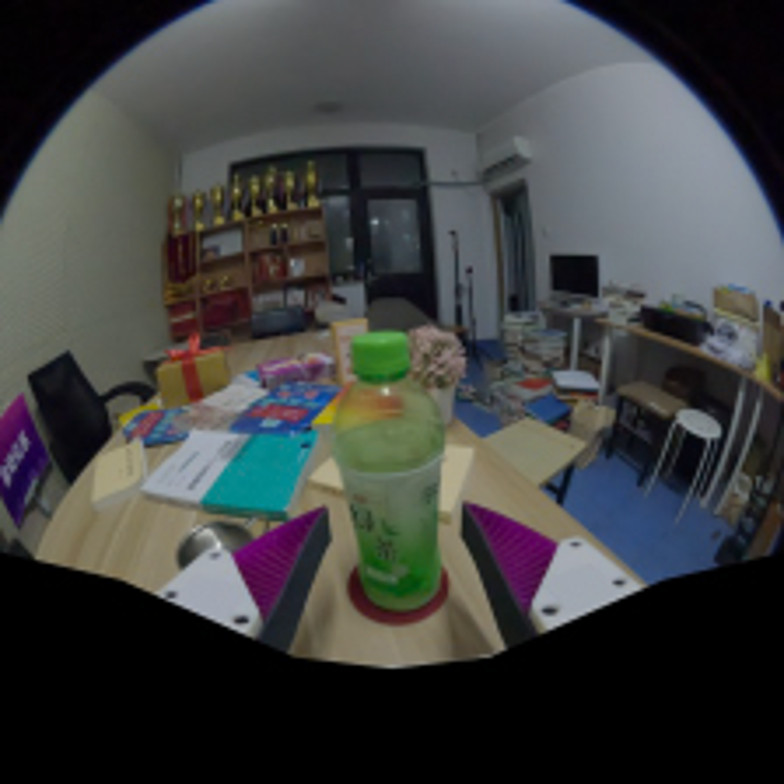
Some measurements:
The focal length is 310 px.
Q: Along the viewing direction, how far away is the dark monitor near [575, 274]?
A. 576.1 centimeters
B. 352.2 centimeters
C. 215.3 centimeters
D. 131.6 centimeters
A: C.
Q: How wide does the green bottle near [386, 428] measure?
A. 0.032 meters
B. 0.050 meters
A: B.
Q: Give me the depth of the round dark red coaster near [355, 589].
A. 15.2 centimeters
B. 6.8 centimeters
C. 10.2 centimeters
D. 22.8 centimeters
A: D.
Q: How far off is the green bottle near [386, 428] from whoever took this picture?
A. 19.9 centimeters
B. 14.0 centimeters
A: B.
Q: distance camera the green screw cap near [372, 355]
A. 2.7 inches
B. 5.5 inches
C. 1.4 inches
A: B.
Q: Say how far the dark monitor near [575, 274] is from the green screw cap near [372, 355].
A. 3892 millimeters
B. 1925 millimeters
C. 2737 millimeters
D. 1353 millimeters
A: C.
